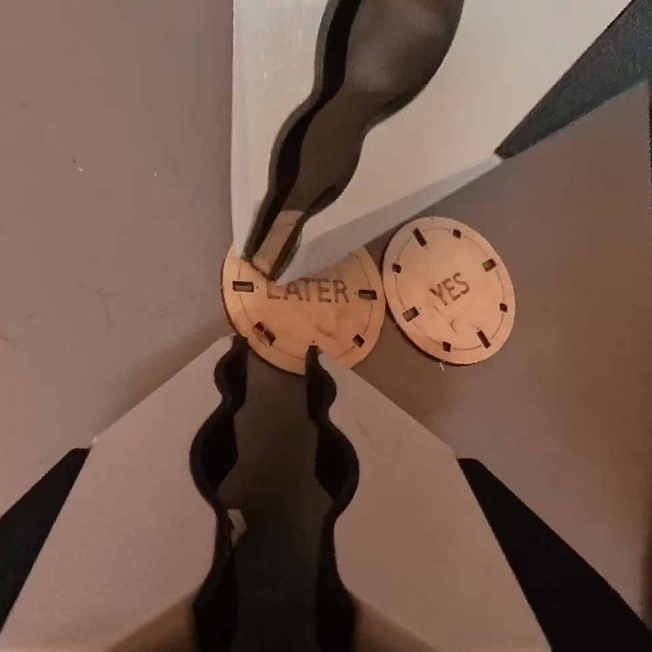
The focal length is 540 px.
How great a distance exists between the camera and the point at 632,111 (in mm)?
270

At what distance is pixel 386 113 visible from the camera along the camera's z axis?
0.380 feet

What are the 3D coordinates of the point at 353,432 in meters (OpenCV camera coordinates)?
(0.005, 0.021, 0.100)

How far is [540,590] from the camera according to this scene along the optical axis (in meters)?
0.069

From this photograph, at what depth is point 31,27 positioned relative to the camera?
0.528 ft

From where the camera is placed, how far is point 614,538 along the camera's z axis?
0.187 m

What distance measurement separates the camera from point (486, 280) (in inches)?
7.80

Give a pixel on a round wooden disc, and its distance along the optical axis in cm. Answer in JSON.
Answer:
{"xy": [302, 313], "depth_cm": 16.3}

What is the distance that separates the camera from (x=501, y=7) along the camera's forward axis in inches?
3.99

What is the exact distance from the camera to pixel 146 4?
0.180 metres

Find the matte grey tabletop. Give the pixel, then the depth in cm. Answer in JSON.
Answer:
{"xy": [61, 107], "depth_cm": 15.6}
